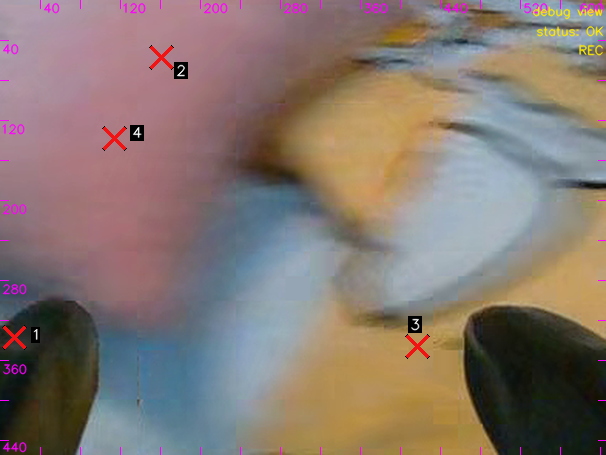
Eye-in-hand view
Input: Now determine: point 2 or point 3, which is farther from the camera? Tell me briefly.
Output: Between point 2 and point 3, the object deeper in the scene is point 2.
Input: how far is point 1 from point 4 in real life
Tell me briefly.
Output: The distance of point 4 from point 1 is about 21.6 cm.
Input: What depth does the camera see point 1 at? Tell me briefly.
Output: Seen from the camera, point 1 lies at a depth of 7.7 cm.
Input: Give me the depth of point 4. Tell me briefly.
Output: The distance from the camera to point 4 is 28.1 cm.
